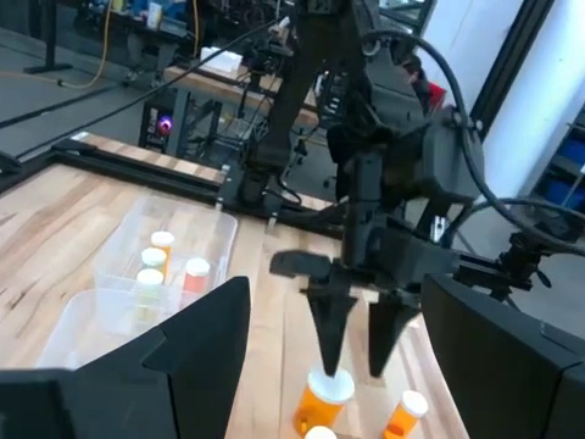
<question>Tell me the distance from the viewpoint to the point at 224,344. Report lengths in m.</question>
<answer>Looks like 0.082m.</answer>
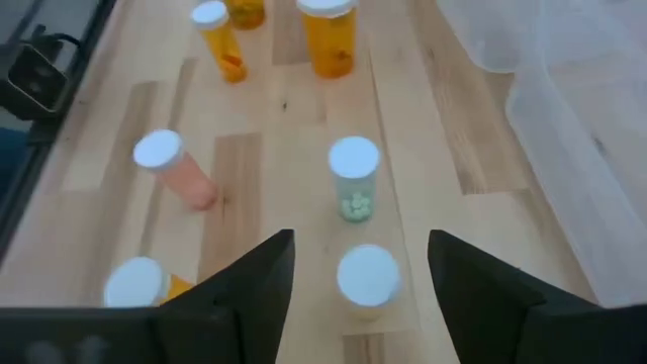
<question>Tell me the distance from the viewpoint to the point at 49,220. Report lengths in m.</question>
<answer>Looks like 0.244m.</answer>
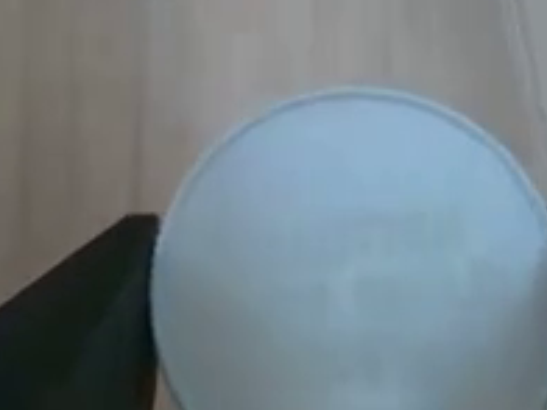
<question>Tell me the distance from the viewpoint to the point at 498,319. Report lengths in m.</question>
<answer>Looks like 0.097m.</answer>
